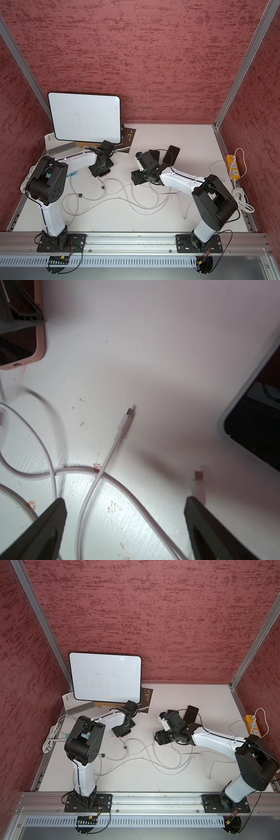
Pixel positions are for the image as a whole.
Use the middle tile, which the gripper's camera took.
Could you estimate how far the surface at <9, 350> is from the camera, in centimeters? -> Roughly 17.4 cm
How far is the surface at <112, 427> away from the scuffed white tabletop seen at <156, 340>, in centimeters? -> Roughly 9.3 cm
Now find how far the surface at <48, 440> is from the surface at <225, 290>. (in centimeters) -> Roughly 22.9 cm
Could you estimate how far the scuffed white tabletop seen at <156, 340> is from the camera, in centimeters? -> Roughly 16.0 cm
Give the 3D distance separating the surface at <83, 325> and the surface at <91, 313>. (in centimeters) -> Roughly 1.5 cm
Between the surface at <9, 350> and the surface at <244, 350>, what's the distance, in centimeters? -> Roughly 25.3 cm
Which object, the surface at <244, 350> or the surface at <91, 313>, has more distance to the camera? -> The surface at <91, 313>
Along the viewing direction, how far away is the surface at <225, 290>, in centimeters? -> Roughly 15.3 cm
